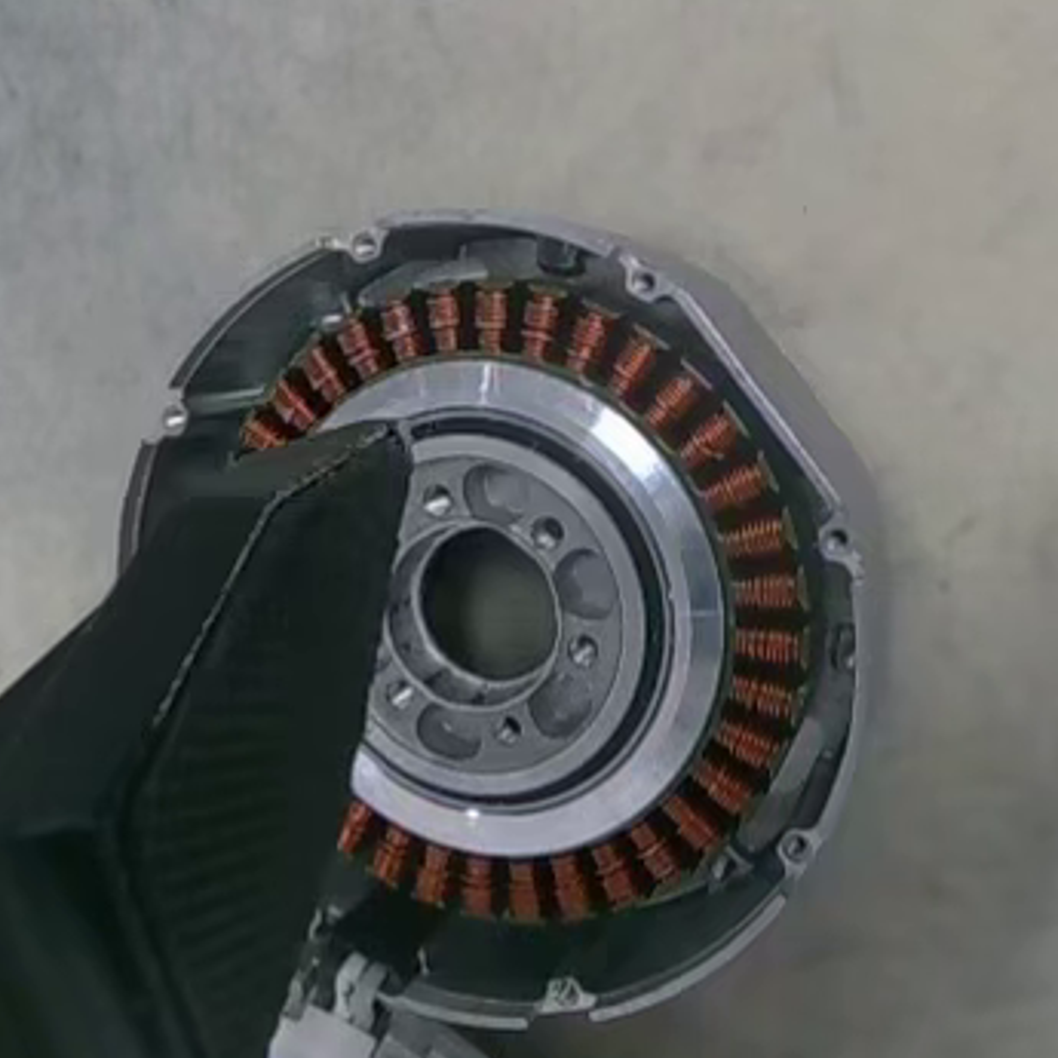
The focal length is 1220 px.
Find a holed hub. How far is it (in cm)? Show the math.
Position in the image: (504, 608)
Edges: (483, 806), (549, 460)
Apparent size = √((549 - 483)² + (806 - 460)²) = 352 px
Physical size ≈ 4.2 cm
Depth = focal length · physical size / apparent size = 1220 · 4.2 / 352 = 14.6 cm
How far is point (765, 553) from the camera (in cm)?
13.1
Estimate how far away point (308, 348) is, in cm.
14.3
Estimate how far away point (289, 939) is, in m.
0.070
